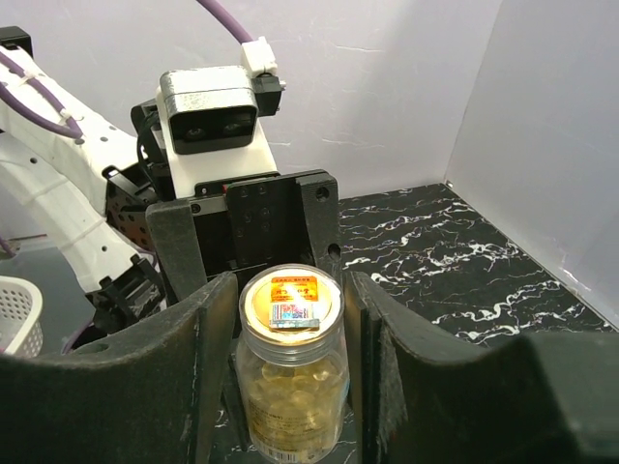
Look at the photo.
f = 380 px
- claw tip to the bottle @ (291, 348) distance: 2.9 centimetres
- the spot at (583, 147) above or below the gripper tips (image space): above
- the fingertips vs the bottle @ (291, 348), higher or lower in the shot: higher
